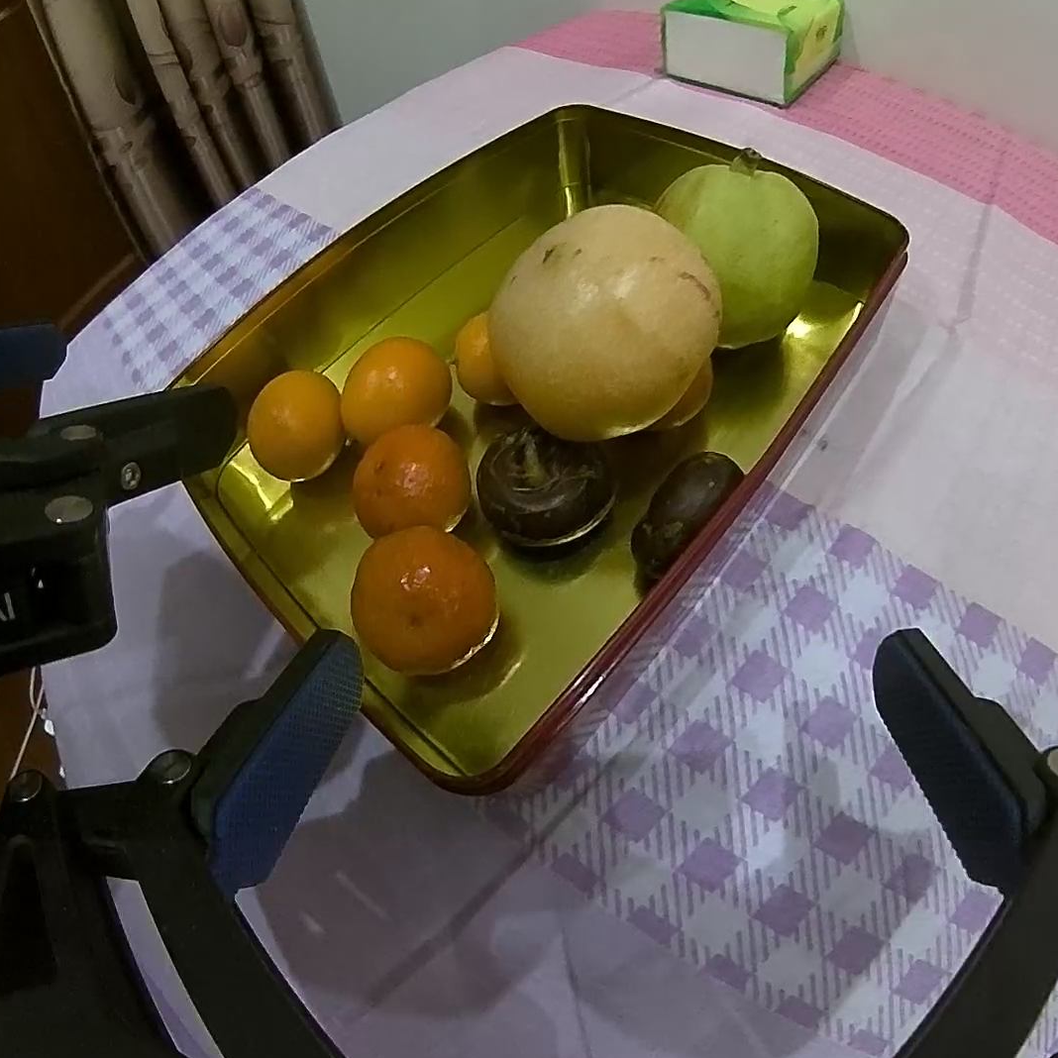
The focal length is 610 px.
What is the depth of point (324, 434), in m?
0.190
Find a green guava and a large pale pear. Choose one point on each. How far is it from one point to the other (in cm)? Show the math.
Green guava: at (751, 242), depth ≈ 18.6 cm
Large pale pear: at (602, 321), depth ≈ 14.4 cm
Difference across the image ≈ 6.0 cm
Depth difference = 18.6 − 14.4 = 4.2 cm
Straight-line distance = √(difference across the image² + depth difference²) = √(6.0² + 4.2²) = 7.3 cm
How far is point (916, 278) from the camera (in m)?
0.254
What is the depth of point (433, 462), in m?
0.173
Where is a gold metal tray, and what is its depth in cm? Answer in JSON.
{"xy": [384, 252], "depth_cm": 22.6}
